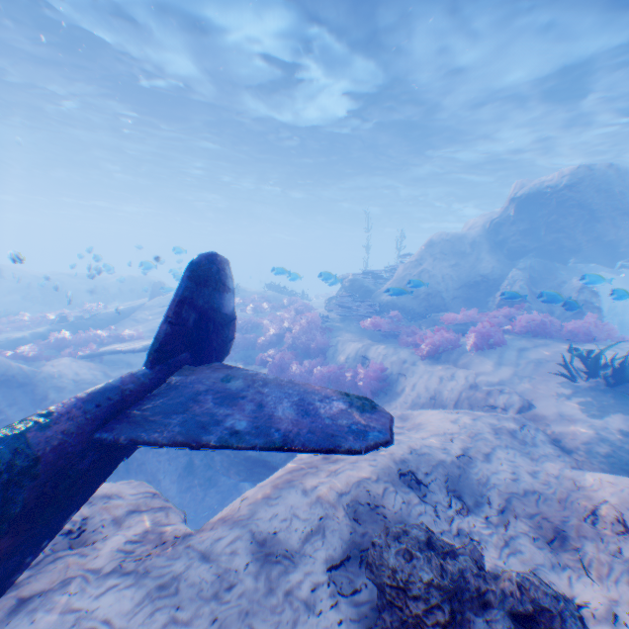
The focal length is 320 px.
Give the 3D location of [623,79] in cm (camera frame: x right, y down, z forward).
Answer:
(1323, -1006, 1355)

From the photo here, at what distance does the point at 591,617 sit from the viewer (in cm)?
305

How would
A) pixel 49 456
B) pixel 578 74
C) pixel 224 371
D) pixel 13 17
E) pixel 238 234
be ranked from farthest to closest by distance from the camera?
pixel 238 234 > pixel 578 74 > pixel 13 17 > pixel 224 371 > pixel 49 456

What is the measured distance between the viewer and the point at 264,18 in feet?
37.6

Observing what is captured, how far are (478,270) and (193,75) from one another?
52.7ft

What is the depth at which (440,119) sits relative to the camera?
1750cm

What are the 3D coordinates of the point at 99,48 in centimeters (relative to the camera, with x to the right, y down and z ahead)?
(-920, -1136, 1354)

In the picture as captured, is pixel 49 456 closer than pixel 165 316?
Yes

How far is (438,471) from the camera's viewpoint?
14.9ft

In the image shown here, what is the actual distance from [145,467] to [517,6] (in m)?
19.5

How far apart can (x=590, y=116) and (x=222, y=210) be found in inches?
1541

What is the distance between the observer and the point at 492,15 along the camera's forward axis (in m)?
10.8

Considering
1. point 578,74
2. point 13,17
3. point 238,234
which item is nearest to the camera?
point 13,17

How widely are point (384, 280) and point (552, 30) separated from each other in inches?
438

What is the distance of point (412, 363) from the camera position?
10063mm

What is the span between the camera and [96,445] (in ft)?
8.68

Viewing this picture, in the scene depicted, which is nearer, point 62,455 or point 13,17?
point 62,455

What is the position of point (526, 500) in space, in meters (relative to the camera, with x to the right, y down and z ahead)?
(2.92, 2.56, 4.35)

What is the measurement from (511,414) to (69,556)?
7.05 metres

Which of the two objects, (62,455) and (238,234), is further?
(238,234)

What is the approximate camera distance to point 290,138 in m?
21.0

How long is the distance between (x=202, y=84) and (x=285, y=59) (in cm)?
480

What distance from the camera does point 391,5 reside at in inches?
419
